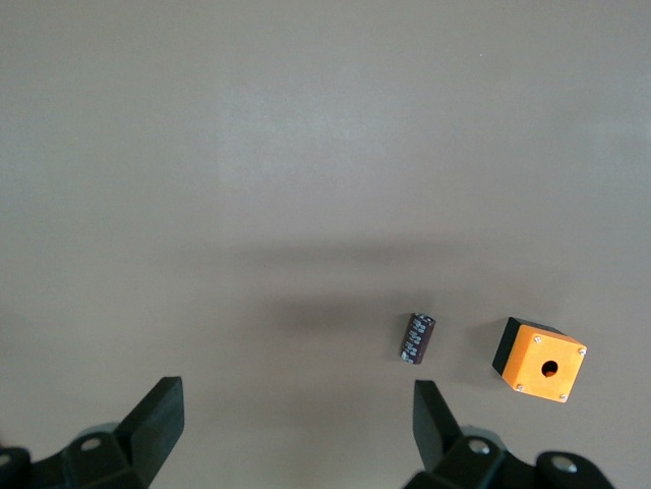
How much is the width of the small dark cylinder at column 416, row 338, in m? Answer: 0.031 metres
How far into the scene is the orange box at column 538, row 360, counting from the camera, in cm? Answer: 47.9 centimetres
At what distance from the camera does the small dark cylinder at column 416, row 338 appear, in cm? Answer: 51.2 centimetres
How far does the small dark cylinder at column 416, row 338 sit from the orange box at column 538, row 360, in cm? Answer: 14.8 centimetres
